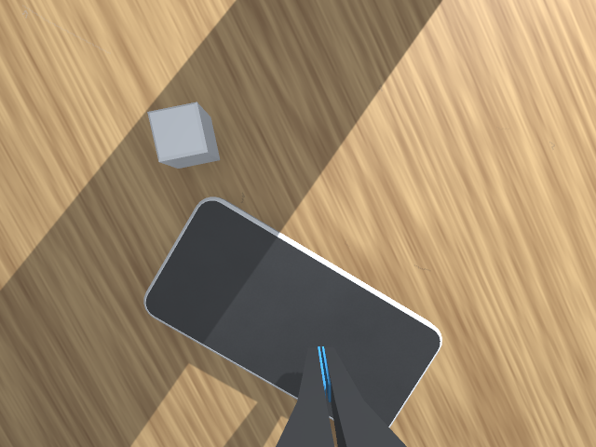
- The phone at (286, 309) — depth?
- 142 mm
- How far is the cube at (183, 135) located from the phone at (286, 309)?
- 99 mm
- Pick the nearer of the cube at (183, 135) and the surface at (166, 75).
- the cube at (183, 135)
